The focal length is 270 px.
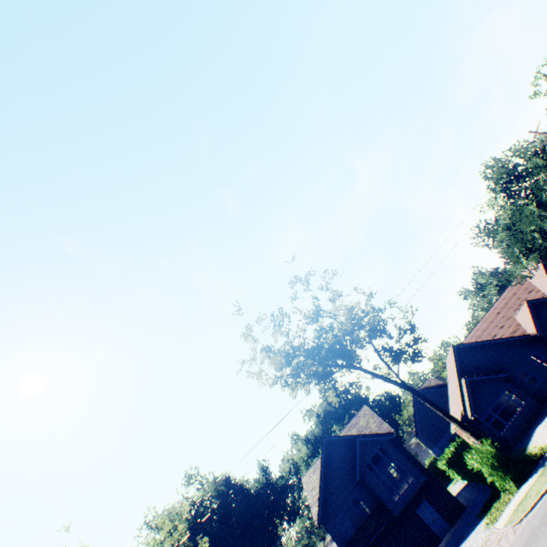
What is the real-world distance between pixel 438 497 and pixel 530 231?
82.5ft

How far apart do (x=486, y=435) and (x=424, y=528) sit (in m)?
9.45

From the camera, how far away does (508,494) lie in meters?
16.2

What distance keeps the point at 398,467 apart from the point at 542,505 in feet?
81.7

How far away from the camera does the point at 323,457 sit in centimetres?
2739

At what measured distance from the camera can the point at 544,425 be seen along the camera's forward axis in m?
19.3

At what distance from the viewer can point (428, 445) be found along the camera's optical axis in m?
56.2

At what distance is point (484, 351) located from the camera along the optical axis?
27.4 meters

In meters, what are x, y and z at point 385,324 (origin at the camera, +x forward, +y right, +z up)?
(27.70, 11.38, -5.15)

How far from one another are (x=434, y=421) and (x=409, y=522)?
33.5 metres

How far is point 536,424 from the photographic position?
69.9 feet

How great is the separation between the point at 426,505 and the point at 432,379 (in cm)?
4005

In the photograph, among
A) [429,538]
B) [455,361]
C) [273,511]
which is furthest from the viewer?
[273,511]

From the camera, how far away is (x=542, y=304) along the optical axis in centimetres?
2670

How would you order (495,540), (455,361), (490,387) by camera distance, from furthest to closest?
(455,361) → (490,387) → (495,540)

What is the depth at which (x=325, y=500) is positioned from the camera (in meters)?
25.9

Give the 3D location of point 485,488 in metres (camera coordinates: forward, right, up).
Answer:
(21.33, 16.50, -16.76)

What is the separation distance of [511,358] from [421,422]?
105 feet

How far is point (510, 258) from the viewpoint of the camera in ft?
88.2

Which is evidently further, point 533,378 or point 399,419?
point 399,419

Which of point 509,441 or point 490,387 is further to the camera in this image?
point 490,387

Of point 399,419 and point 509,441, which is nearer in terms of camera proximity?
point 509,441

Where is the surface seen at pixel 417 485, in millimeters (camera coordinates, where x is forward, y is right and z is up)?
(23156, 12193, -17982)
